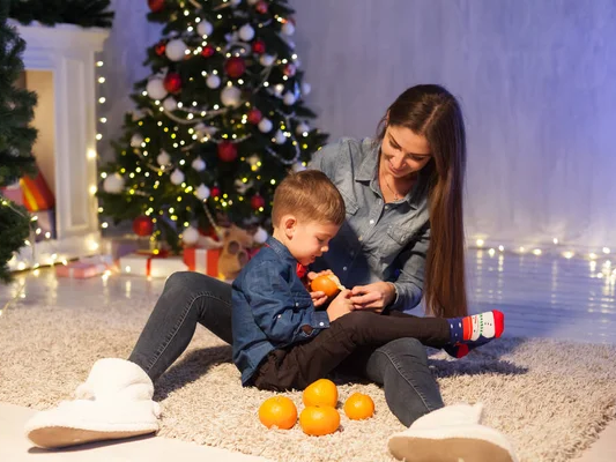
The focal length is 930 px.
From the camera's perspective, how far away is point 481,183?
535 cm

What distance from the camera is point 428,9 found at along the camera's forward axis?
17.5 ft

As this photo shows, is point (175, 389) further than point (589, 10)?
No

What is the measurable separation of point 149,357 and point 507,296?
6.80 feet

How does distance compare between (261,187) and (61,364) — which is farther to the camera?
(261,187)

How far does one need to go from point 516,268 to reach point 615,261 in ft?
1.99

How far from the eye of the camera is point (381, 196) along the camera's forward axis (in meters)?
2.69

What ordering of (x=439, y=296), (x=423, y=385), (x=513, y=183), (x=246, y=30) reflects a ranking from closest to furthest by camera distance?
1. (x=423, y=385)
2. (x=439, y=296)
3. (x=246, y=30)
4. (x=513, y=183)

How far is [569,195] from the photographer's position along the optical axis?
5.18m

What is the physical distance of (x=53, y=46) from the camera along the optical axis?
454cm

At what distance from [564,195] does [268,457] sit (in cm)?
356

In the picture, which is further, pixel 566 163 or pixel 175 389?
pixel 566 163

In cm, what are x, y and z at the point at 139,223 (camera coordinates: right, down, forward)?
(-84, -4, 465)

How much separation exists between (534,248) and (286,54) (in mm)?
1833

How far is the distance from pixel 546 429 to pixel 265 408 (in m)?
0.67

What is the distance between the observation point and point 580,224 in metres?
5.16

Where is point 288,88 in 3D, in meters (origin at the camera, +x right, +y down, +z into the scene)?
(-0.10, -0.71, 4.64)

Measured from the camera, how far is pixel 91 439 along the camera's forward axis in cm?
211

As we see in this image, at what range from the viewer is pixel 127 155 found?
15.1 ft

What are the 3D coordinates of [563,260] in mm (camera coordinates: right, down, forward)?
(1372, 158, 4990)

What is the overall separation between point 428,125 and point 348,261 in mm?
503

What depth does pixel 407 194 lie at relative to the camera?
268 centimetres

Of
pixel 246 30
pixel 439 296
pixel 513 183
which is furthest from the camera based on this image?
pixel 513 183
